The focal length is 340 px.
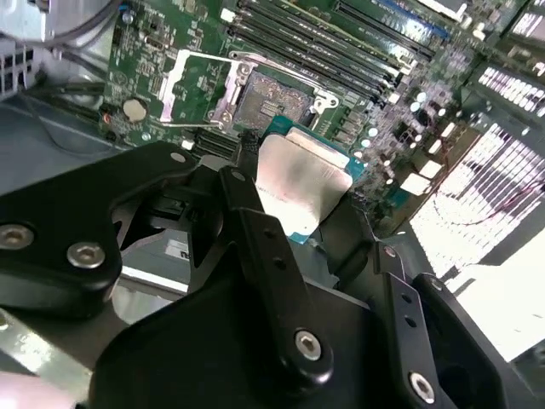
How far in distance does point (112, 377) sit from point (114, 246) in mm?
25

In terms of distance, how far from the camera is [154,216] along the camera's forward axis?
0.100 m

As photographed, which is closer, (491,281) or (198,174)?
(198,174)

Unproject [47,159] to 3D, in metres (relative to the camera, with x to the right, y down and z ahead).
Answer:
(-0.181, -0.035, 0.271)

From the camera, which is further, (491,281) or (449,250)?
(449,250)

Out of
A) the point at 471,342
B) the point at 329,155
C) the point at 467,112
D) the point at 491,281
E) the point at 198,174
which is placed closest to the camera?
the point at 471,342

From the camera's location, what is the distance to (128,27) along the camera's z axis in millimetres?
269

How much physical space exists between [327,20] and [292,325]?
0.263 meters

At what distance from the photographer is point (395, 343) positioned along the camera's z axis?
0.243 feet

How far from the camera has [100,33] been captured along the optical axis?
0.934 ft

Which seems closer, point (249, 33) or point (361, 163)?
point (361, 163)

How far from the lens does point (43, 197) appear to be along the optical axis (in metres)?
0.068

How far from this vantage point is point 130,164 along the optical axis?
0.091 metres

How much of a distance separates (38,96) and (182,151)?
0.291 meters

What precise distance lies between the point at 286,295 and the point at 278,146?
80 mm

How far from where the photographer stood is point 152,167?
0.094 metres

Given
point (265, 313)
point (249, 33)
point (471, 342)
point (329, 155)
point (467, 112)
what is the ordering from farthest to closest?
point (467, 112)
point (249, 33)
point (329, 155)
point (471, 342)
point (265, 313)

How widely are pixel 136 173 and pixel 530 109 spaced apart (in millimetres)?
244

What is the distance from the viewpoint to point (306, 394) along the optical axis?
58mm

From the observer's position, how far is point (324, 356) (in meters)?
0.061

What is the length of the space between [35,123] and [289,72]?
0.753ft

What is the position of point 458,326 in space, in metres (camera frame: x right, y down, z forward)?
(0.053, 0.035, 0.095)

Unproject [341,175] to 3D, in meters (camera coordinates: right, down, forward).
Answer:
(0.030, -0.011, 0.143)
